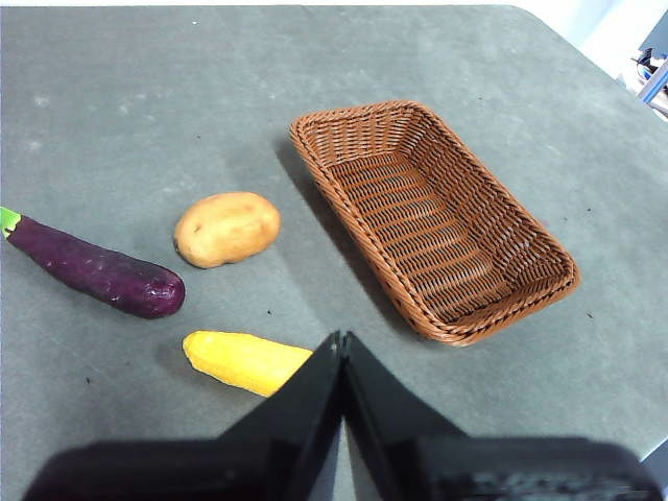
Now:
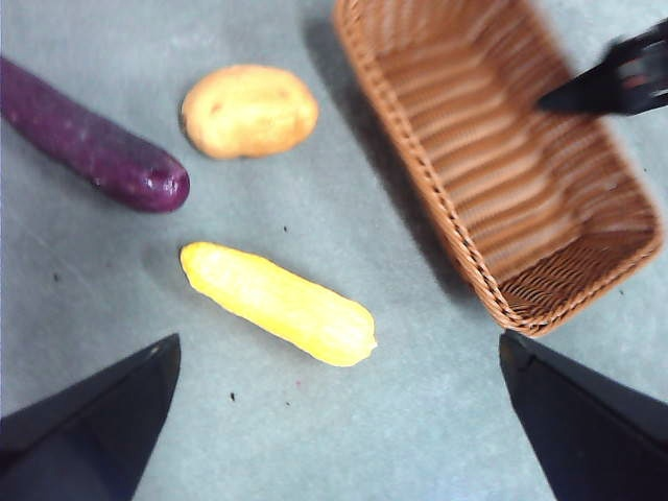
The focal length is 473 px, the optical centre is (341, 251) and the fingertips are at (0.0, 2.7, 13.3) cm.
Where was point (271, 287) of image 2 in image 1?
[257, 354]
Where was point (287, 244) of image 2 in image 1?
[272, 324]
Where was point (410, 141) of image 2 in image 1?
[359, 220]
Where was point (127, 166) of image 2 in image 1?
[134, 283]
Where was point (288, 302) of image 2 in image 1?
[272, 363]
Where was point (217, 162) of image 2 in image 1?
[208, 270]
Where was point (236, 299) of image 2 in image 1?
[229, 369]
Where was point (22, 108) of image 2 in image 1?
[54, 256]
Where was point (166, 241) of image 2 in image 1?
[172, 338]
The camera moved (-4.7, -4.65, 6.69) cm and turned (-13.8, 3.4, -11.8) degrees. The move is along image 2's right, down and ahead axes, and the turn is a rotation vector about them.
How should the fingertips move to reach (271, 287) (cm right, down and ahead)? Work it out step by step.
Same point in image 1: (257, 354)
Lens distortion: small
Corrected for the turn = (257, 354) rotated by (13.8, -3.4, 11.8) degrees = (222, 218)
Shift in y = 218 − 287 = -69 px
Pixels from centre = 218 − 251 = -33 px
Depth = (focal length × move down − pixels from centre × move ahead) / shift = (473 × (-4.65) − (-33) × 6.69) / (-69) = (-2199.45 − (-220.77)) / (-69) = -1978.68 / (-69) = 28.7 cm
Right of the camera = (x − centre x) × depth / focal length = (271 − 341) × 28.7 / 473 = -4.2 cm
Down from the camera = (y − centre y) × depth / focal length = (287 − 251) × 28.7 / 473 = 2.2 cm
Offset = (right, down, depth) − fingertips = (-4.2, 2.2, 28.7) − (0.0, 2.7, 13.3) = (-4.2, -0.5, 15.4) cm
Is that point where the fingertips would close? no
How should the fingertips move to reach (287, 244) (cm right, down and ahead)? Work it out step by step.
Same point in image 1: (272, 324)
Lens distortion: small
Corrected for the turn = (272, 324) rotated by (13.8, -3.4, 11.8) degrees = (242, 192)
Shift in y = 192 − 244 = -52 px
Pixels from centre = 192 − 251 = -59 px
Depth = (focal length × move down − pixels from centre × move ahead) / shift = (473 × (-4.65) − (-59) × 6.69) / (-52) = (-2199.45 − (-394.71)) / (-52) = -1804.74 / (-52) = 34.7 cm
Right of the camera = (x − centre x) × depth / focal length = (287 − 341) × 34.7 / 473 = -4.0 cm
Down from the camera = (y − centre y) × depth / focal length = (244 − 251) × 34.7 / 473 = -0.5 cm
Offset = (right, down, depth) − fingertips = (-4.0, -0.5, 34.7) − (0.0, 2.7, 13.3) = (-4.0, -3.2, 21.4) cm
Is that point where the fingertips would close? no
